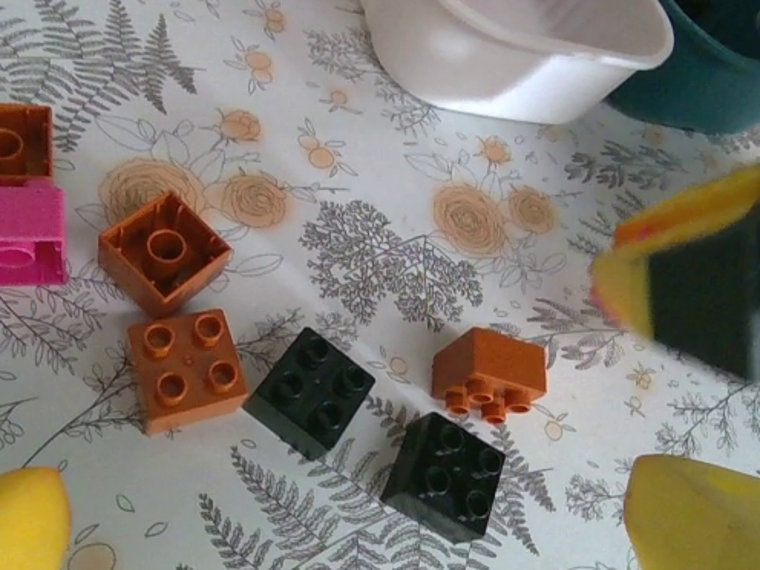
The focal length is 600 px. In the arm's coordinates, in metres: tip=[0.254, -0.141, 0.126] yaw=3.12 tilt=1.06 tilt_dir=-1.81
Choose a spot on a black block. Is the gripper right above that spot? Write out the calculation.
Black block: pixel (307, 402)
Going straight down, the gripper lands at: (215, 567)
Offset right in the picture ≈ 0.021 m
Offset up in the picture ≈ 0.048 m
Picture right, in the arm's axes = (cos(yaw), sin(yaw)) = (cos(3.12), sin(3.12)) = (-1.000, 0.022)
Picture up, in the arm's axes = (-sin(yaw), cos(yaw)) = (-0.022, -1.000)
Move = offset right × picture right + offset up × picture up = 0.021 × (-1.000, 0.022) + 0.048 × (-0.022, -1.000) = (-0.022, -0.048) m
New position = tip + move = (0.254, -0.141) + (-0.022, -0.048) = (0.232, -0.189) m
Distance to move = √((-0.022)² + (-0.048)²) = 0.053 m
Lined up (within 0.02 m)? 0.053 ≥ 0.02, so no
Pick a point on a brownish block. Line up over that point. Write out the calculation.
Brownish block: pixel (491, 373)
Going straight down, the gripper lands at: (215, 567)
Offset right in the picture ≈ 0.086 m
Offset up in the picture ≈ 0.063 m
Picture right, in the arm's axes = (cos(yaw), sin(yaw)) = (cos(3.12), sin(3.12)) = (-1.000, 0.022)
Picture up, in the arm's axes = (-sin(yaw), cos(yaw)) = (-0.022, -1.000)
Move = offset right × picture right + offset up × picture up = 0.086 × (-1.000, 0.022) + 0.063 × (-0.022, -1.000) = (-0.087, -0.061) m
New position = tip + move = (0.254, -0.141) + (-0.087, -0.061) = (0.167, -0.202) m
Distance to move = √((-0.087)² + (-0.061)²) = 0.106 m
Lined up to begin with (within 0.02 m)? 0.106 ≥ 0.02, so no
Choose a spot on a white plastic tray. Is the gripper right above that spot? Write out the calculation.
White plastic tray: pixel (529, 43)
Going straight down, the gripper lands at: (215, 567)
Offset right in the picture ≈ 0.105 m
Offset up in the picture ≈ 0.206 m
Picture right, in the arm's axes = (cos(yaw), sin(yaw)) = (cos(3.12), sin(3.12)) = (-1.000, 0.022)
Picture up, in the arm's axes = (-sin(yaw), cos(yaw)) = (-0.022, -1.000)
Move = offset right × picture right + offset up × picture up = 0.105 × (-1.000, 0.022) + 0.206 × (-0.022, -1.000) = (-0.110, -0.204) m
New position = tip + move = (0.254, -0.141) + (-0.110, -0.204) = (0.144, -0.345) m
Distance to move = √((-0.110)² + (-0.204)²) = 0.232 m
Lined up (within 0.02 m)? 0.232 ≥ 0.02, so no
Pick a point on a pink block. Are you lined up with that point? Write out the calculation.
Pink block: pixel (8, 241)
Going straight down, the gripper lands at: (215, 567)
Offset right in the picture ≈ -0.077 m
Offset up in the picture ≈ 0.081 m
Picture right, in the arm's axes = (cos(yaw), sin(yaw)) = (cos(3.12), sin(3.12)) = (-1.000, 0.022)
Picture up, in the arm's axes = (-sin(yaw), cos(yaw)) = (-0.022, -1.000)
Move = offset right × picture right + offset up × picture up = -0.077 × (-1.000, 0.022) + 0.081 × (-0.022, -1.000) = (0.075, -0.083) m
New position = tip + move = (0.254, -0.141) + (0.075, -0.083) = (0.329, -0.224) m
Distance to move = √(0.075² + (-0.083)²) = 0.112 m
Lined up (within 0.02 m)? 0.112 ≥ 0.02, so no
